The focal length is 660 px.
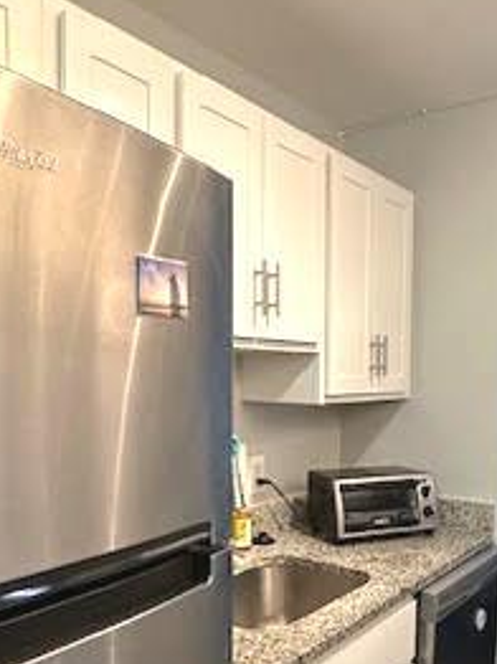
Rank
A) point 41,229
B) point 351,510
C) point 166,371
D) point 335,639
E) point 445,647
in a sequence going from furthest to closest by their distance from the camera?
point 351,510 → point 445,647 → point 335,639 → point 166,371 → point 41,229

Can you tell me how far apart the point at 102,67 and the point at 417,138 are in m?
1.54

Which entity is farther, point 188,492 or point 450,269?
point 450,269

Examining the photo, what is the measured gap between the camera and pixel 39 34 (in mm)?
1334

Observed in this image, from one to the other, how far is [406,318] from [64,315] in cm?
197

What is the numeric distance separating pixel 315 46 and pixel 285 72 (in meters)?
0.22

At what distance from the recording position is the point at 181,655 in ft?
2.80

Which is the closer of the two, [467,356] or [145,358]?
[145,358]

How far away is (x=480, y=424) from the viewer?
2.36 metres

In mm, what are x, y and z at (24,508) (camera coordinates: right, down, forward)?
(-225, 185, 671)

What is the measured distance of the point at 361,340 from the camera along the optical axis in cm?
229

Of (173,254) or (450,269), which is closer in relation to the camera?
(173,254)

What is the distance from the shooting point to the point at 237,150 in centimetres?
180

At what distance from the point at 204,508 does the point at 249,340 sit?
0.94 meters

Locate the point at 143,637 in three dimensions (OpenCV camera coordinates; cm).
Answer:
(-13, 39, 79)

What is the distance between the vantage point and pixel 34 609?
2.32 feet

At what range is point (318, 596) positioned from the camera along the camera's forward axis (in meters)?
1.88

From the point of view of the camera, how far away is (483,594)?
2.06 m

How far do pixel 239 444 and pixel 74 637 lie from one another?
1.47 meters

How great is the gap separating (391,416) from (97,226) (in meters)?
2.02

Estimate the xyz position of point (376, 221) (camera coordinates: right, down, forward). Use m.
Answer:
(0.47, -0.37, 2.39)

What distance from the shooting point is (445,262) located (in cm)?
251

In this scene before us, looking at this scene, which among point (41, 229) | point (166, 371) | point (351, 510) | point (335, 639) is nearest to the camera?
point (41, 229)
